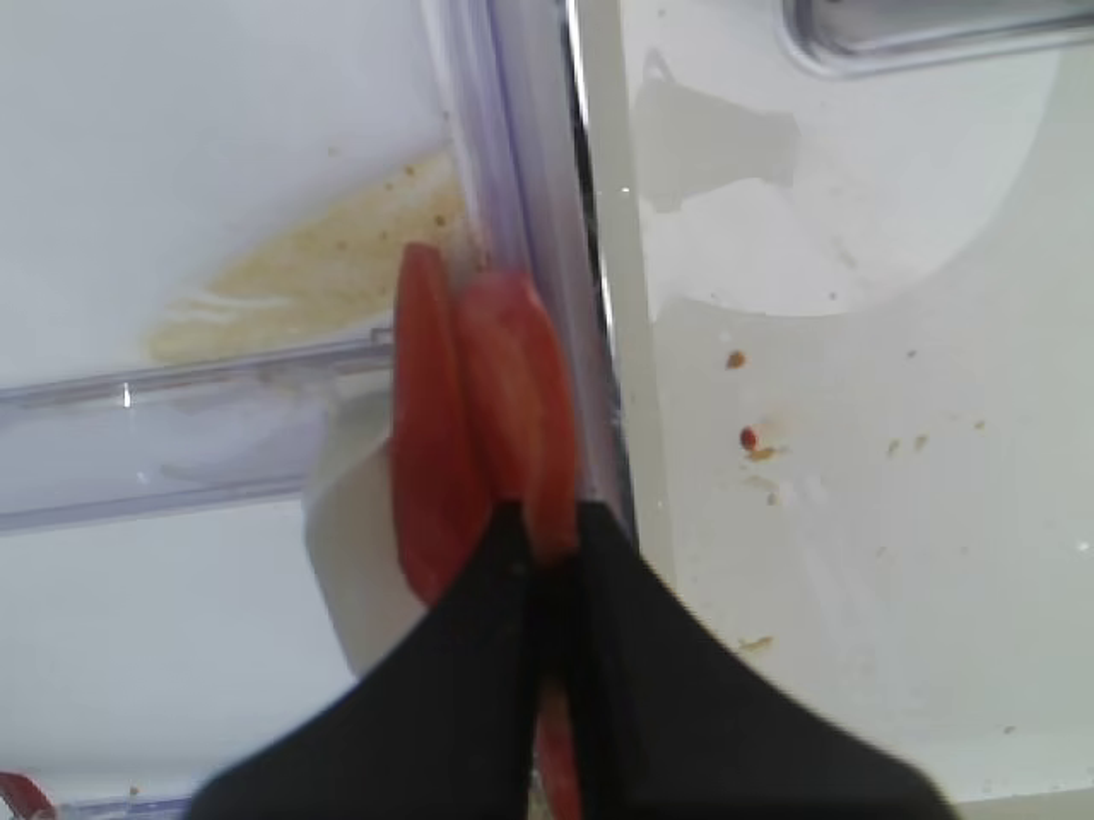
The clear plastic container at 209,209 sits 16.0 centimetres from the camera.
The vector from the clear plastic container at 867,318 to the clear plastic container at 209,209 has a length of 13.1 centimetres.
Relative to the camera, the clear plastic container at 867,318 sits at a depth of 17.0 centimetres.
